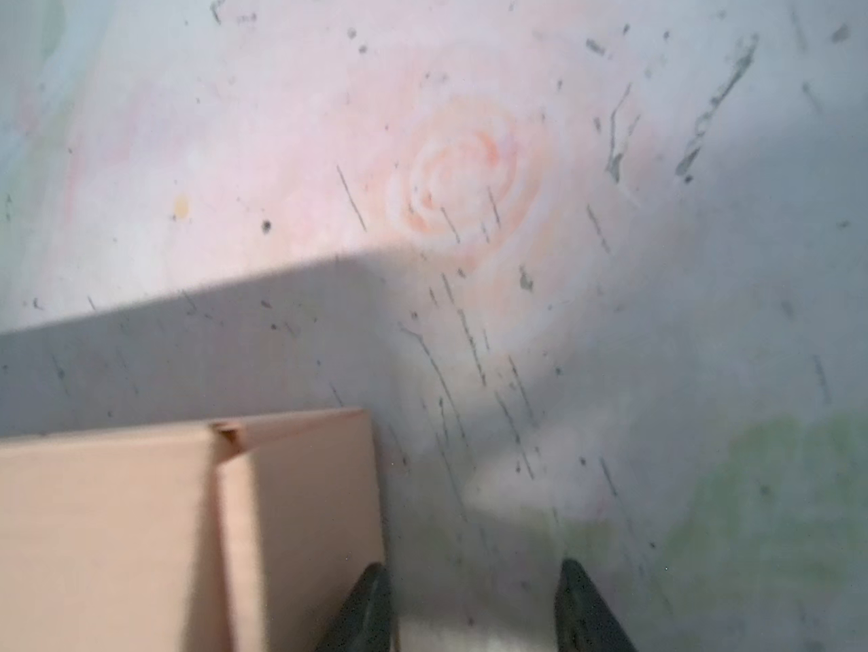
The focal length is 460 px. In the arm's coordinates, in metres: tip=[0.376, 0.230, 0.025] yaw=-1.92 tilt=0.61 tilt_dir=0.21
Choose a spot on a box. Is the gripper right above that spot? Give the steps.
Box: pixel (109, 569)
Spot straight below the gripper: (486, 552)
Gap right in the image ≈ -0.053 m
Gap up in the image ≈ 0.008 m (measured in the arm's xy plane; from this camera angle, the point appears below the landing spot)
Image right, in the arm's axes = (cos(yaw), sin(yaw)) = (cos(-1.92), sin(-1.92)) = (-0.342, -0.940)
Image up, in the arm's axes = (-sin(yaw), cos(yaw)) = (0.940, -0.342)
Move = gap right · image right + gap up · image up = -0.053 · (-0.342, -0.940) + 0.008 · (0.940, -0.342) = (0.026, 0.047) m
New position = tip + move = (0.376, 0.230) + (0.026, 0.047) = (0.402, 0.277) m
Distance to move = √(0.026² + 0.047²) = 0.054 m
Lined up (within 0.02 m)? 0.054 ≥ 0.02, so no
